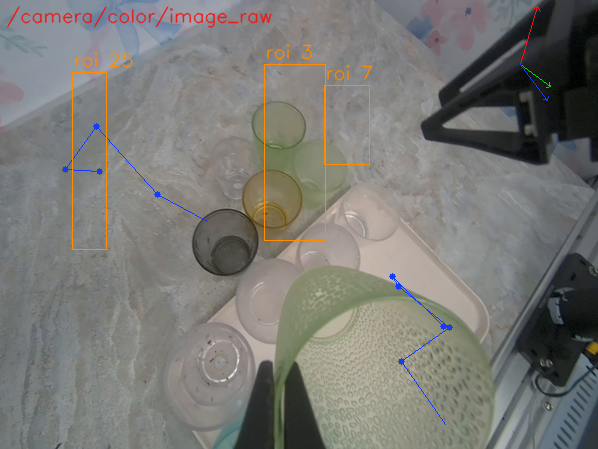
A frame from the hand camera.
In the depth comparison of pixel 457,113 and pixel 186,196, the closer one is pixel 457,113.
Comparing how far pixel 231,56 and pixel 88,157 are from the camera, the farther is pixel 231,56.
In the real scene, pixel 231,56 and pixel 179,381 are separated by 498 millimetres, point to point.
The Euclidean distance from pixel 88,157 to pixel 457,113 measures 470 millimetres.
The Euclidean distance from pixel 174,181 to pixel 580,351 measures 640 millimetres.
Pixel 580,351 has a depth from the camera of 385 millimetres.
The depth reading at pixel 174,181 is 379 millimetres.
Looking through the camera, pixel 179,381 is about 228 millimetres away.
